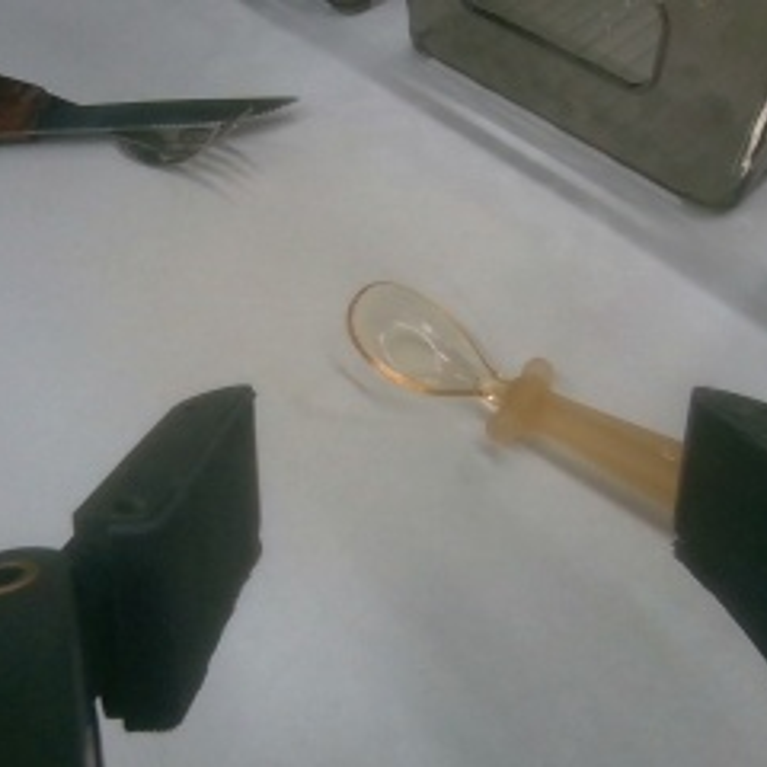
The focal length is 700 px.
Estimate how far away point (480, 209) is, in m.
0.237
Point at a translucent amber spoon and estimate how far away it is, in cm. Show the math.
Pixel: (413, 343)
Opposite edges: (495, 436), (536, 360)
Size in pixels = sqrt((536 - 495)^2 + (436 - 360)^2) = 86 px
True size: about 2.4 cm
Depth = focal length * true size / size in pixels = 700 * 2.4 / 86 = 19.5 cm
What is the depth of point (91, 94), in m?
0.291
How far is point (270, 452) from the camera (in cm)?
19.5
